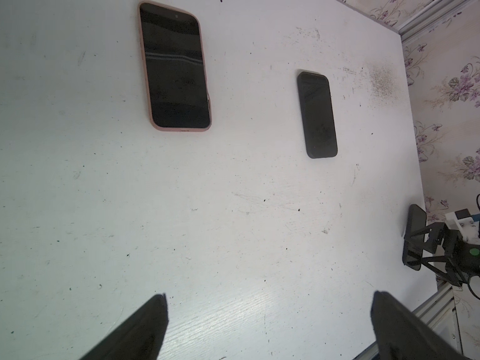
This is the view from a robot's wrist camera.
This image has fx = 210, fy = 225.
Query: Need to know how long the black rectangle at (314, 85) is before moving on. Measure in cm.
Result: 15.1 centimeters
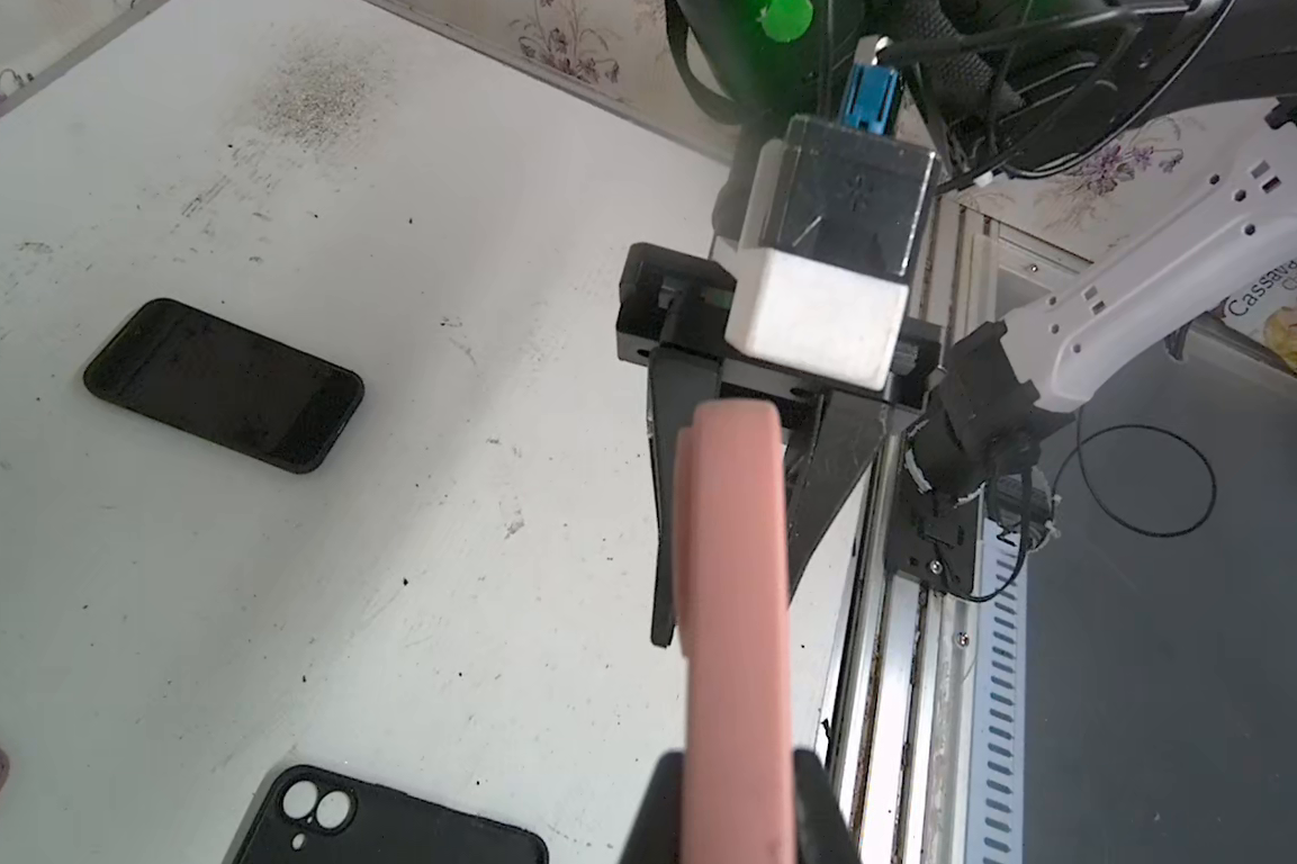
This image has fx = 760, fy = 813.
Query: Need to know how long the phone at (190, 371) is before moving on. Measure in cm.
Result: 15.3 centimeters
